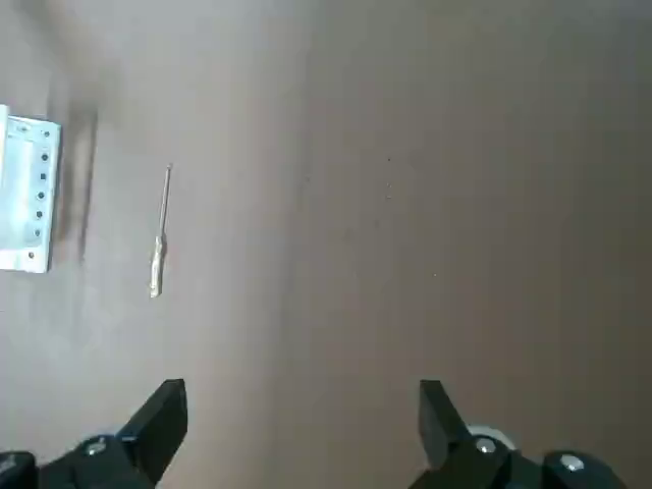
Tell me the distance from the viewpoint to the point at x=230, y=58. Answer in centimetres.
56.0 cm

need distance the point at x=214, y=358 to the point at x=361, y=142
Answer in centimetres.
38.8 cm

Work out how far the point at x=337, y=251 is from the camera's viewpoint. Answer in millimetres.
581 mm

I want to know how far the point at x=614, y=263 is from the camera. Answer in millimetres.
579 mm

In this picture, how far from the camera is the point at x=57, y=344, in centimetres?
59.5 cm

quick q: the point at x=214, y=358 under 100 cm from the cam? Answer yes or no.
yes

